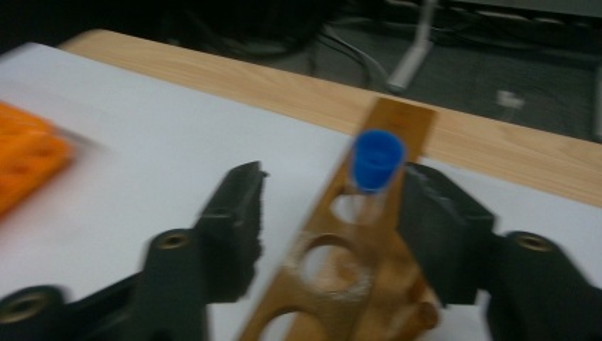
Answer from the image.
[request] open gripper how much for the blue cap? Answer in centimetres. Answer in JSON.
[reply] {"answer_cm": 1.5}
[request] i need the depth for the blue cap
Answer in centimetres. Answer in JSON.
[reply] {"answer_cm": 10.0}
